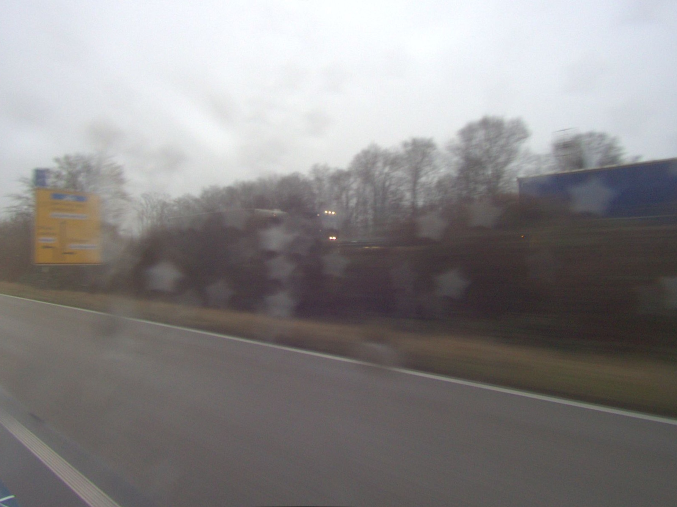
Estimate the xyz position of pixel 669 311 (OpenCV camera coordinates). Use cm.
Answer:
(575, 98, 784)

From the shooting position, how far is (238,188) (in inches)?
590

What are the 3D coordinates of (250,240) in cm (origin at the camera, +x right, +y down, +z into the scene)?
(-371, -54, 1744)

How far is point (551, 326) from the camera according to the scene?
9.09 m

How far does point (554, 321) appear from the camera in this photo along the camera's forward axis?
338 inches

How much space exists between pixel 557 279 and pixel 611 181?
14.5 meters

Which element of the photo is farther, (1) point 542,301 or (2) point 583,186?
(2) point 583,186

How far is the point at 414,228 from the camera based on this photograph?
39.4ft

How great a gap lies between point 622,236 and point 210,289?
13524 millimetres

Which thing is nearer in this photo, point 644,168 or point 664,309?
point 664,309

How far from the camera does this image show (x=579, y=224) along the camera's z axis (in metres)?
11.4

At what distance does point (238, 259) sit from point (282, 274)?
313 centimetres

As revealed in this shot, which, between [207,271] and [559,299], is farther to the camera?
[207,271]

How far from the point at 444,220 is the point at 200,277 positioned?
33.5 feet

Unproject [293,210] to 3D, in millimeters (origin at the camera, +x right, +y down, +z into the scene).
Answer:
(-1733, -1586, 15904)

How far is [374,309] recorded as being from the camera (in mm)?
11819

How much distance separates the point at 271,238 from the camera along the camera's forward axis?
572 inches

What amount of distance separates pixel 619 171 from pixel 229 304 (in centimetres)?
1879

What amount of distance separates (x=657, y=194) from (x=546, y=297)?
1513 cm

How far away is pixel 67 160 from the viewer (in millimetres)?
34646

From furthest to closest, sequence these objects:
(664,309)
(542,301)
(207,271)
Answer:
(207,271)
(542,301)
(664,309)

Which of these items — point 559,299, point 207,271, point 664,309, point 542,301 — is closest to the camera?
point 664,309

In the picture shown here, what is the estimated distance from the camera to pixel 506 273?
10.0 m
